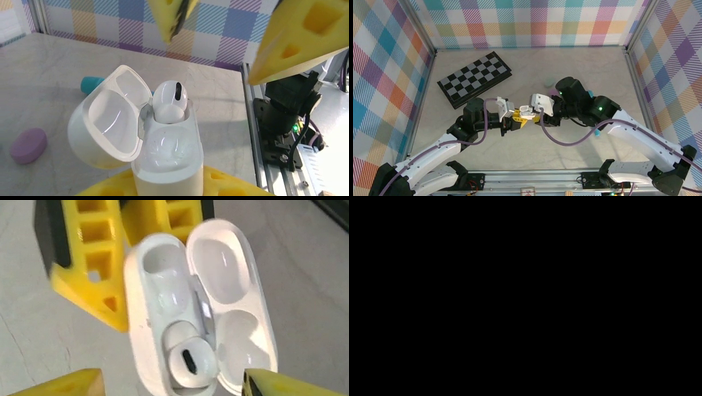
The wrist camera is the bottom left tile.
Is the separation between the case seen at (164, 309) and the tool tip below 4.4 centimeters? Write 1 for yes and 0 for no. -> 1
